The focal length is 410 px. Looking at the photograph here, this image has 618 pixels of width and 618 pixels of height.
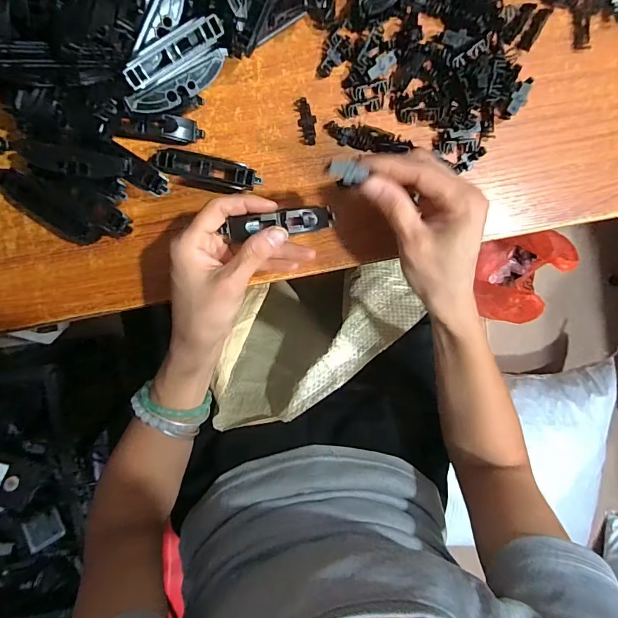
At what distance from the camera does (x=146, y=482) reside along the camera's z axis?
1.110 feet

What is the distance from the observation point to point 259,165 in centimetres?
33.2

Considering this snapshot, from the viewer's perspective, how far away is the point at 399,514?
1.210 ft

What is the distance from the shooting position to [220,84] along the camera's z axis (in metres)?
0.324

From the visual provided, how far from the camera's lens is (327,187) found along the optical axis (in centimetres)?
33.7

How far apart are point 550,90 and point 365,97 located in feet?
0.517

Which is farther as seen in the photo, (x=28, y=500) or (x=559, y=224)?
(x=28, y=500)

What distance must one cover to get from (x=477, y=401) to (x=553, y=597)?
0.133m

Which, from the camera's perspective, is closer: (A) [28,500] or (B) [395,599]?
(B) [395,599]

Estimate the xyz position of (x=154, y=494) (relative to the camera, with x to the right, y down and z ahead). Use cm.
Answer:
(-13.0, 15.5, 34.4)

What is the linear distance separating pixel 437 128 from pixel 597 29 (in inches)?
6.05

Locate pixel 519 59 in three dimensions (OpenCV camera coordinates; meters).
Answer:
(0.171, -0.203, 0.334)

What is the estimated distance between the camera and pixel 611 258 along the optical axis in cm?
103.5

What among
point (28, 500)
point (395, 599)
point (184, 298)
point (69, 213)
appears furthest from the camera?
point (28, 500)

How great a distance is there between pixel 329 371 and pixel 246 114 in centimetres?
24.2

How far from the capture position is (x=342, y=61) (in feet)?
1.067

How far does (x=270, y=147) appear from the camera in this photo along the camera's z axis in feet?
1.089

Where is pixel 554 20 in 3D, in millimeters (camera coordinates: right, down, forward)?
(200, -235, 333)

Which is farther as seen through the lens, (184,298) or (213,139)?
(213,139)

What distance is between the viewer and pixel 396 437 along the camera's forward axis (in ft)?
1.403

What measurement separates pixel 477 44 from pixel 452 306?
20.9cm

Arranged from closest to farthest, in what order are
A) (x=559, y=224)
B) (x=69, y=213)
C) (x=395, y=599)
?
(x=395, y=599)
(x=69, y=213)
(x=559, y=224)

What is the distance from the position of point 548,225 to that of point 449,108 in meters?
0.132
